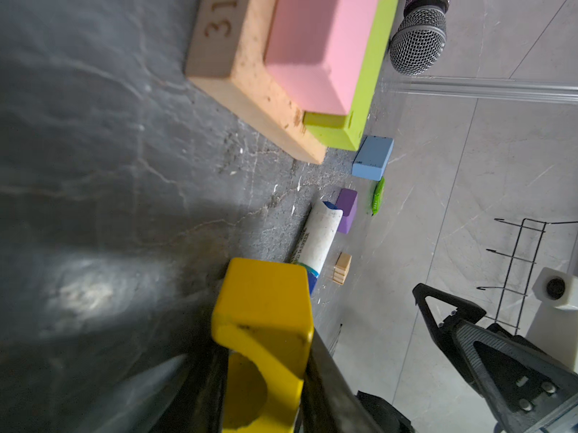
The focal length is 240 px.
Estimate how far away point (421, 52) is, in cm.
24.2
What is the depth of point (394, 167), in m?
0.751
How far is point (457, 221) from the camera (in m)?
0.672
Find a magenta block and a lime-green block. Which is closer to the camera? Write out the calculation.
Magenta block: pixel (346, 202), depth ~ 23.0 cm
Lime-green block: pixel (339, 131), depth ~ 7.9 cm
Compare the depths: 7.9 < 23.0
Closer: lime-green block
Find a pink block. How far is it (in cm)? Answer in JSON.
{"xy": [319, 30], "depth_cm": 4.9}
